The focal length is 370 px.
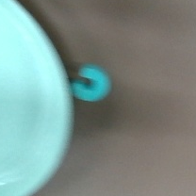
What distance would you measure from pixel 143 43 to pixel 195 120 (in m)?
0.070

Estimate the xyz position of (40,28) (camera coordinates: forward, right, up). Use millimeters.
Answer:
(240, -38, 46)

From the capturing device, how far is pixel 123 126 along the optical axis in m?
0.271

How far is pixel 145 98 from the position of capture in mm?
259

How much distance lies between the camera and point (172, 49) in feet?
0.790

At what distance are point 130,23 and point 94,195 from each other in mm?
148

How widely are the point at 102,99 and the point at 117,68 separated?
1.04 inches

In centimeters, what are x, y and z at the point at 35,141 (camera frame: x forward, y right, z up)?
(26.7, -4.6, -3.1)

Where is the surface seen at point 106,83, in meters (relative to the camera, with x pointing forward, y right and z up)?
(0.250, 0.006, 0.010)

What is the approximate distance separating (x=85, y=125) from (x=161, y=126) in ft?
0.185

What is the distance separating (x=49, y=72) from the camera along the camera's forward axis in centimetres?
24.1

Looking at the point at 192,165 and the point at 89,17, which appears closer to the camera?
the point at 89,17

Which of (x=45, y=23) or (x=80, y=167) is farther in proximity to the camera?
(x=80, y=167)

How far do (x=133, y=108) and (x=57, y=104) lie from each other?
5.5cm

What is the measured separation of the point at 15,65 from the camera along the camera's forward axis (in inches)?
9.75

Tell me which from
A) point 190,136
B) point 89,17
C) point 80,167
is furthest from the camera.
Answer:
point 80,167

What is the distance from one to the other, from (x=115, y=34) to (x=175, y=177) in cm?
12.6

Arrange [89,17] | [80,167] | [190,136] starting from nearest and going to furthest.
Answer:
[89,17] → [190,136] → [80,167]

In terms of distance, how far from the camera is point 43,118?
0.257m

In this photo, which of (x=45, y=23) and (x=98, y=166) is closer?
(x=45, y=23)

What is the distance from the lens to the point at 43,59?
239 mm

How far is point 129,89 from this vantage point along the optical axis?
257 mm

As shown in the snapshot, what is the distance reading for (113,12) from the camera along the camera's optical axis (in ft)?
0.762
